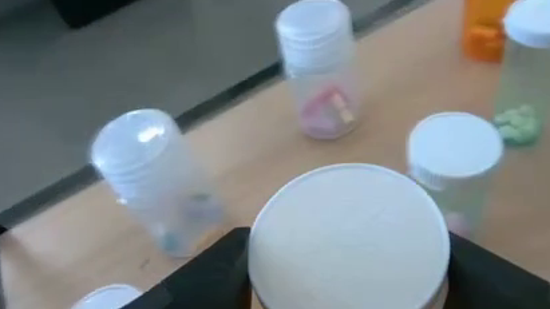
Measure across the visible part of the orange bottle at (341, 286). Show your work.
Real span ≈ 3.8 cm
Endpoints: (253, 286), (446, 286)
Apparent span = 446 − 253 = 193 px
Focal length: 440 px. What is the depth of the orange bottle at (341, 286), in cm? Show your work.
Distance = focal length × real span ÷ apparent span = 440 × 3.8 ÷ 193 = 8.7 cm
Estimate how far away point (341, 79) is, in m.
0.197
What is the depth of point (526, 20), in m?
0.161
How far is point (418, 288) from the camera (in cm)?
8.3
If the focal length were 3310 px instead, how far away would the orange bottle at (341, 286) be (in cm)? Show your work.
Distance = focal length × real span ÷ apparent span = 3310 × 3.8 ÷ 193 = 65.2 cm
